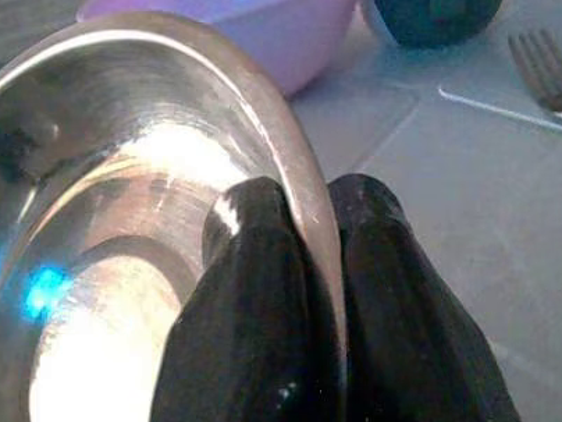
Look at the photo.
the plate at 82,261 z distance from camera: 155 millimeters
measured depth of the spot at 546,170: 196 millimeters
the plate at 82,261–the spot at 288,282 distance: 106 millimeters
